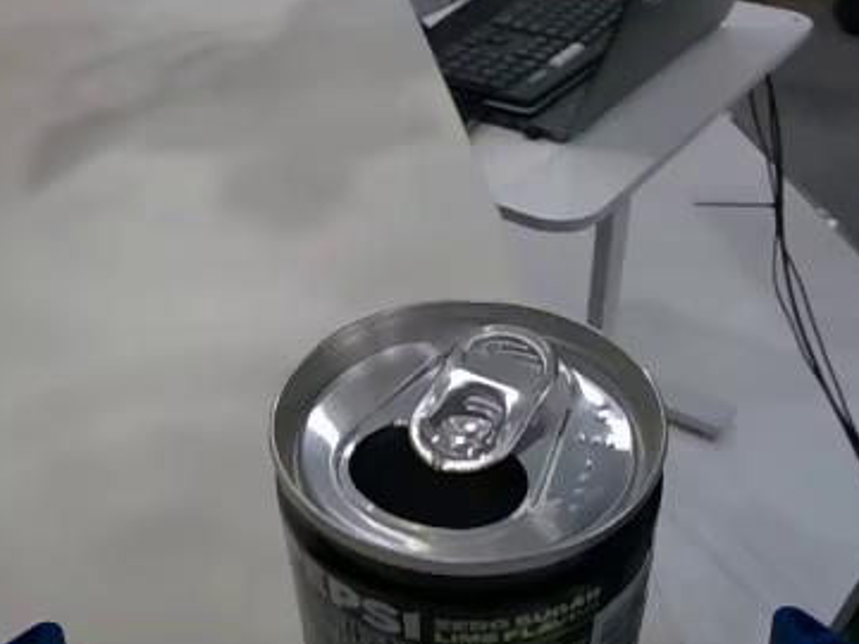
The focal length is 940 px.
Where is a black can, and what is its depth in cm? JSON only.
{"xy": [471, 611], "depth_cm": 11.0}
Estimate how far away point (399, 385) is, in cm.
13.1
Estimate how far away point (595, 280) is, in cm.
119.0
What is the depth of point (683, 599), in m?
1.225
